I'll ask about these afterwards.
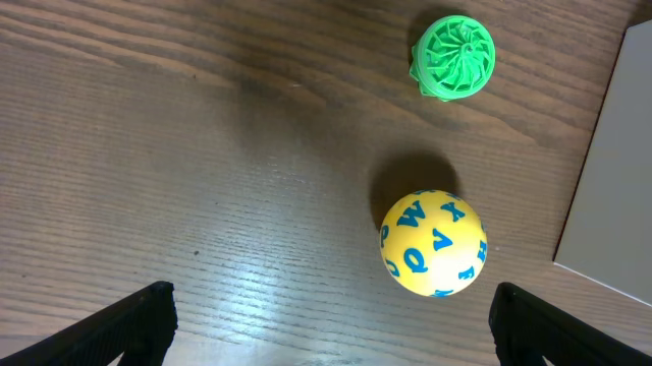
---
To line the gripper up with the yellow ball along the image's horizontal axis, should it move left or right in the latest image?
right
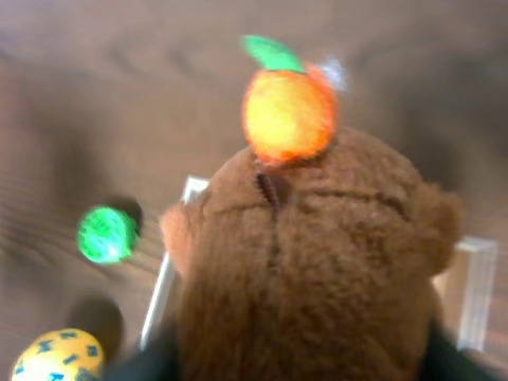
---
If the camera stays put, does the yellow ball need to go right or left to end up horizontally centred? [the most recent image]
right
